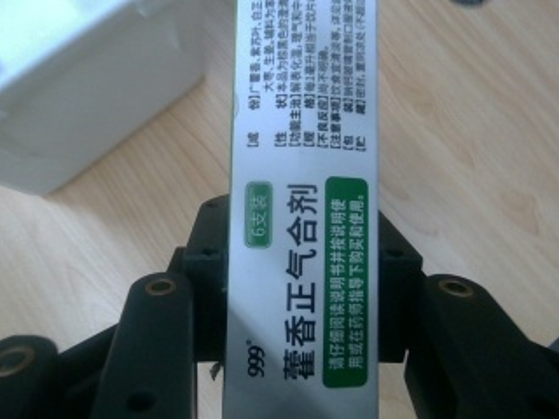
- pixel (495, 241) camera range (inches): 11.6
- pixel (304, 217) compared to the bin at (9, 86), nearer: pixel (304, 217)
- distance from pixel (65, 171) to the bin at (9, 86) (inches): 4.3
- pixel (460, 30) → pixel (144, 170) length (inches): 10.9
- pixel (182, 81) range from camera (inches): 10.0
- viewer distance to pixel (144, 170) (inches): 10.5
